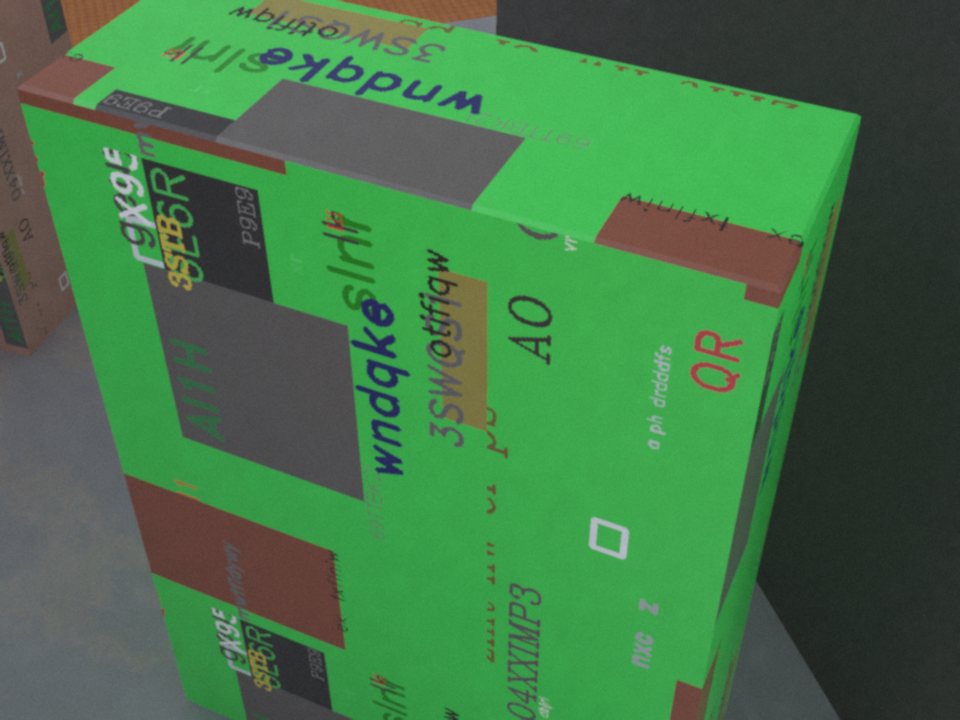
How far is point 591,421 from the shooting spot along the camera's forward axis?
0.232m

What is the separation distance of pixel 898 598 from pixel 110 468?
270 millimetres

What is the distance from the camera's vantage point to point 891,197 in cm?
29.4

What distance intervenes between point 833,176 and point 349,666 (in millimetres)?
180

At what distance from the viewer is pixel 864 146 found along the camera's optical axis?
0.985 ft

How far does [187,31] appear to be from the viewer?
0.847ft

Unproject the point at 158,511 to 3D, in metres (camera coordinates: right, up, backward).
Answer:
(-0.081, -0.038, -0.319)

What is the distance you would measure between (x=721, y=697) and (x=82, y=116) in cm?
21.4

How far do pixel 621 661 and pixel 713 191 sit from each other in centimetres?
11.1

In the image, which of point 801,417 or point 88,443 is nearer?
point 801,417

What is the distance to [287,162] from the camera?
22.4 centimetres

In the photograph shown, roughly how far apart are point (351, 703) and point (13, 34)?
0.865 ft

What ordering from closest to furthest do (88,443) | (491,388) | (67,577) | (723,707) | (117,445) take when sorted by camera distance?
(491,388)
(117,445)
(723,707)
(67,577)
(88,443)

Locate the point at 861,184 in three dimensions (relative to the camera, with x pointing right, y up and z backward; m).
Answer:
(0.091, 0.042, -0.305)

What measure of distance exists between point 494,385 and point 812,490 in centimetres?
15.9

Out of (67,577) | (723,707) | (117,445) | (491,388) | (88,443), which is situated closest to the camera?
(491,388)

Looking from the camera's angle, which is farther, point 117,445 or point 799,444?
point 799,444

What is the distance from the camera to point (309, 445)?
10.80 inches

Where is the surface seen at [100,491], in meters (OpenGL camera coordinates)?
(-0.132, -0.046, -0.445)

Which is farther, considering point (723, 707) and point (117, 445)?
point (723, 707)

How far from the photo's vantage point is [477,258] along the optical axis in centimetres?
21.9

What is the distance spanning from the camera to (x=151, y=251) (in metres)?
0.256

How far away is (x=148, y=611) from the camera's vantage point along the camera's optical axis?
1.334ft
